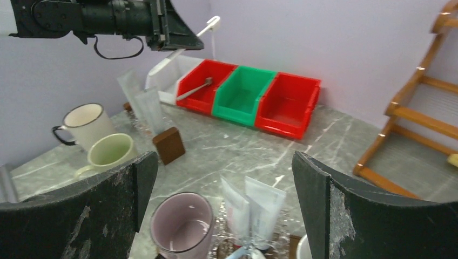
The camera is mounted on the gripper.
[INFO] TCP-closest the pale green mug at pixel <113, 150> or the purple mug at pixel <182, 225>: the purple mug
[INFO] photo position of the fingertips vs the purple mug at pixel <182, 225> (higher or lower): higher
